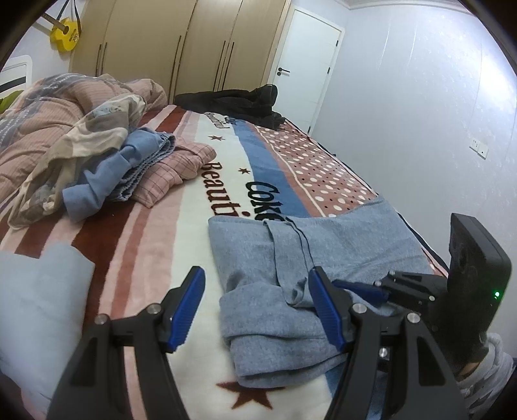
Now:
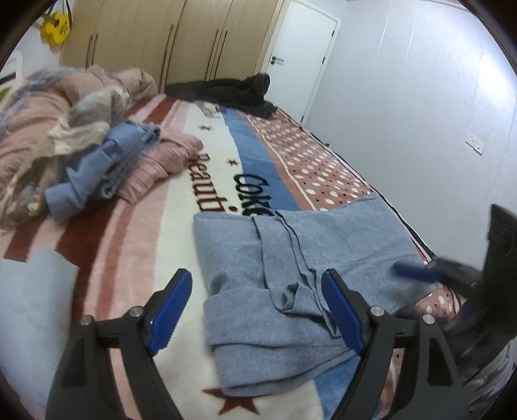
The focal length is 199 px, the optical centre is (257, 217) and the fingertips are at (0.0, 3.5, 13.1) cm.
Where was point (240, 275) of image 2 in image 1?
[255, 272]
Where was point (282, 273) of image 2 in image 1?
[293, 272]
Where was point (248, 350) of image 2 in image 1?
[263, 341]
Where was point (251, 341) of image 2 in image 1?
[266, 331]
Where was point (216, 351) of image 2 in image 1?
[232, 343]
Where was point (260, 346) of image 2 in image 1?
[275, 337]
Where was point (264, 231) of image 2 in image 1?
[276, 233]
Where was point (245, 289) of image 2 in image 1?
[260, 285]
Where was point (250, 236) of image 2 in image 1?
[263, 238]
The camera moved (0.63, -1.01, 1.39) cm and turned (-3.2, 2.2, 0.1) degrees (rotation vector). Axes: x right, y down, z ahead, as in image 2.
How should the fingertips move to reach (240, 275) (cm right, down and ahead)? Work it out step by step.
In image 1: (255, 272)
Lens distortion: small
With the camera's turn undone = (255, 272) rotated by (3.2, -2.2, -0.1) degrees = (248, 260)
Parallax in y = 260 − 275 = -15 px
Pixels from centre = 260 − 217 = 43 px
Depth = (focal length × move down − pixels from centre × move ahead) ÷ parallax = (199 × (-1.01) − 43 × 1.39) ÷ (-15) = (-200.99 − 59.77) ÷ (-15) = -260.76 ÷ (-15) = 17.4 cm
Right of the camera = (x − centre x) × depth ÷ focal length = (240 − 257) × 17.4 ÷ 199 = -1.5 cm
Down from the camera = (y − centre y) × depth ÷ focal length = (275 − 217) × 17.4 ÷ 199 = 5.1 cm
From the fingertips = (right, down, depth) − fingertips = (-1.5, 5.1, 17.4) − (0.0, 3.5, 13.1) = (-1.5, 1.6, 4.3) cm
Between the fingers? no
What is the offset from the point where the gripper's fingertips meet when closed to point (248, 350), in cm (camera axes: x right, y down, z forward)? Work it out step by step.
In image 1: (263, 341)
Lens distortion: too large to triangulate
Estimated depth ≈ 11.6 cm
Right of the camera ≈ -0.7 cm
Down from the camera ≈ 9.3 cm
From the fingertips = (right, down, depth) − fingertips = (-0.7, 9.3, 11.6) − (0.0, 3.5, 13.1) = (-0.7, 5.8, -1.5) cm
Between the fingers? no
